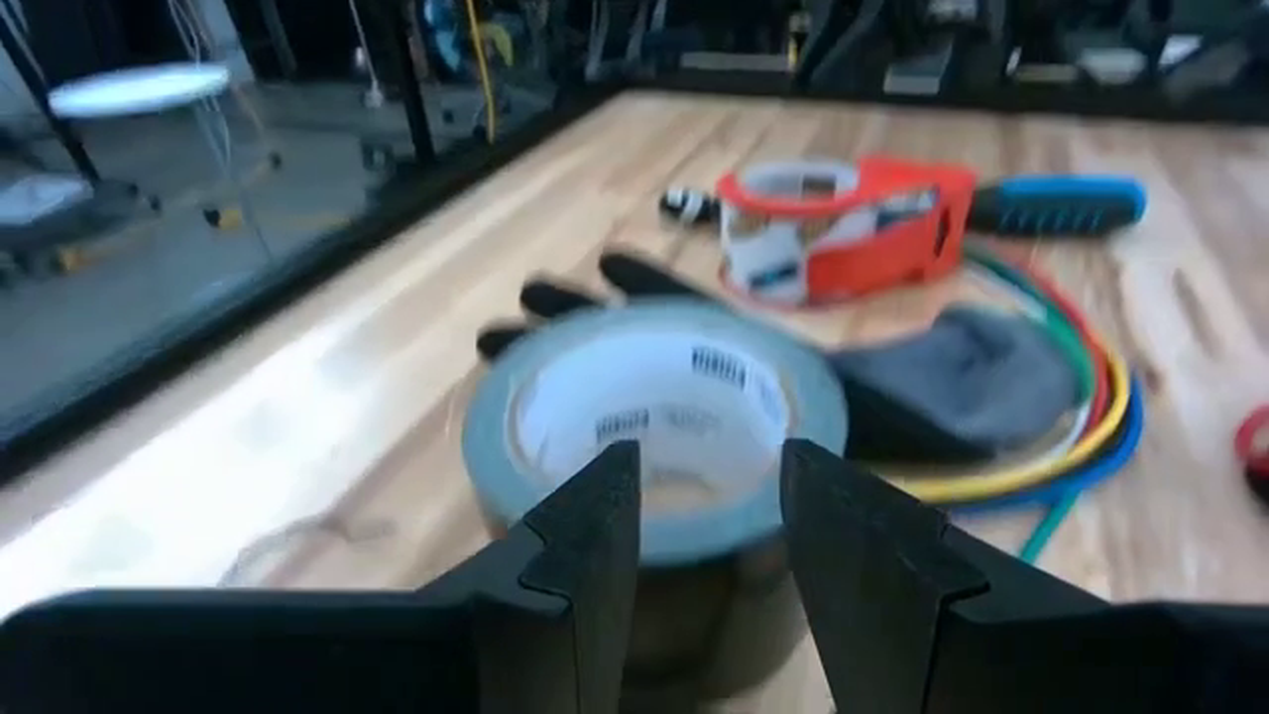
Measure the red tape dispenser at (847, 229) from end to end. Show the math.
Real span ~ 13.0 cm
Edge pixels: (721, 238), (965, 222)
Span in pixels = sqrt((965 - 721)**2 + (238 - 222)**2) = 245 px
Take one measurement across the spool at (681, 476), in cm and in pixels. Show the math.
Real span ~ 12.1 cm
Edge pixels: (564, 319), (801, 636)
Span in pixels = sqrt((801 - 564)**2 + (636 - 319)**2) = 396 px
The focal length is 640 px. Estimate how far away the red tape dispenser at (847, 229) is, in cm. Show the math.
Depth = focal length * real span / span in pixels = 640 * 13.0 / 245 = 34.0 cm
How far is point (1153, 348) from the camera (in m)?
0.303
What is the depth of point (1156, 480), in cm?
23.8
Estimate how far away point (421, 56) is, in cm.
366.3
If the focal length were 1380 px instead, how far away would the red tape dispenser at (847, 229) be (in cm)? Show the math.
Depth = focal length * real span / span in pixels = 1380 * 13.0 / 245 = 73.2 cm
